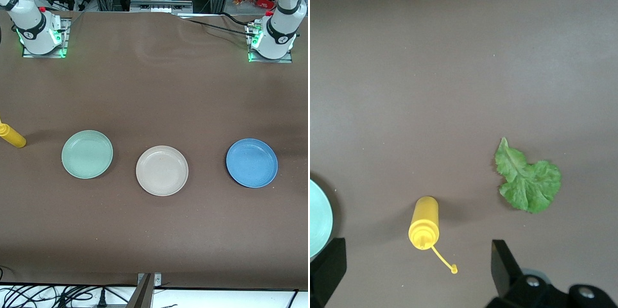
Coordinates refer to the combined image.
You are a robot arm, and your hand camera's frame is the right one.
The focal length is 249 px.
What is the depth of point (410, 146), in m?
0.504
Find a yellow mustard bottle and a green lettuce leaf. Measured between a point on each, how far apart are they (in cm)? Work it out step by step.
Yellow mustard bottle: at (424, 221), depth: about 38.4 cm
Green lettuce leaf: at (527, 181), depth: about 50.7 cm
Offset in the image plane: about 20.9 cm
Depth offset = 50.7 - 38.4 = 12.3 cm
Total distance = sqrt(offset in the image plane^2 + depth offset^2) = sqrt(20.9^2 + 12.3^2) = 24.3 cm
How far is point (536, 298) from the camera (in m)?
0.094
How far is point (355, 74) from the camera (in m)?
0.484
